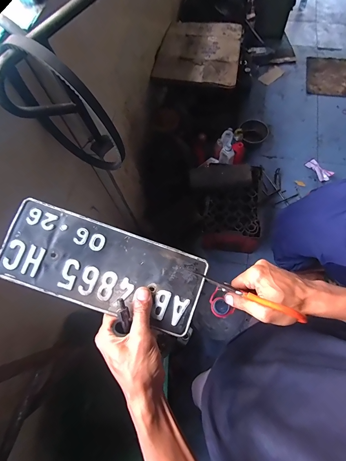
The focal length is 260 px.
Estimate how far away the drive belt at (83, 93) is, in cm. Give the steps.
Edge pixels: (26, 35), (110, 170)
True size: about 36.9 cm
Size in pixels = sqrt((110 - 26)^2 + (170 - 35)^2) = 159 px
Depth = focal length * true size / size in pixels = 260 * 36.9 / 159 = 60.3 cm
